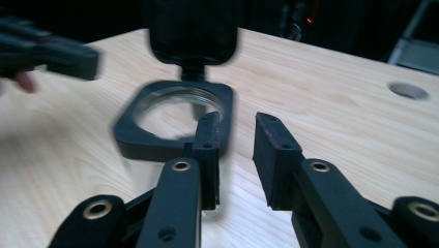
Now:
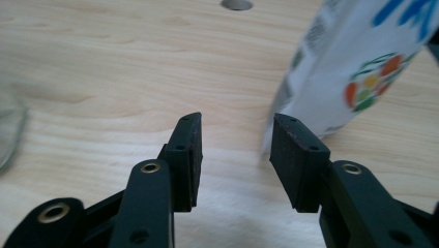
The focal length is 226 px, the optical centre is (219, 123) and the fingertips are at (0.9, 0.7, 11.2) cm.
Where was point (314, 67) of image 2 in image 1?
out of view
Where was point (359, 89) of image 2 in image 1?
out of view
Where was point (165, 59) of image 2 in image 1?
[339, 140]
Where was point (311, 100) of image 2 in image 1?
out of view
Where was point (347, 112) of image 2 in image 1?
out of view
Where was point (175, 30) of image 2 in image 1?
[345, 110]
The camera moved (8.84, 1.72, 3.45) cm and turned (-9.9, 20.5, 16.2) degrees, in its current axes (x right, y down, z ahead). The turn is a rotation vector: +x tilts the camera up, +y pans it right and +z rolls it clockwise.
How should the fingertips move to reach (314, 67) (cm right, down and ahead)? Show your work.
Match in image 1: out of view, so can't triangulate
Depth by eye ≈ 11.1 cm
Right of the camera = (x − centre x) × depth ÷ focal length = (314 − 219) × 11.1 ÷ 226 = 4.7 cm
Down from the camera = (y − centre y) × depth ÷ focal length = (67 − 123) × 11.1 ÷ 226 = -2.8 cm
From the fingertips = (right, down, depth) − fingertips = (4.7, -2.8, 11.1) − (0.9, 0.7, 11.2) = (3.8, -3.5, -0.1) cm
Between the fingers? no
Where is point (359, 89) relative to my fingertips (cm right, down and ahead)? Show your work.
Match in image 1: out of view, so can't triangulate
Depth by eye ≈ 11.9 cm
Right of the camera = (x − centre x) × depth ÷ focal length = (359 − 219) × 11.9 ÷ 226 = 7.4 cm
Down from the camera = (y − centre y) × depth ÷ focal length = (89 − 123) × 11.9 ÷ 226 = -1.8 cm
From the fingertips = (right, down, depth) − fingertips = (7.4, -1.8, 11.9) − (0.9, 0.7, 11.2) = (6.5, -2.5, 0.7) cm
Between the fingers? no
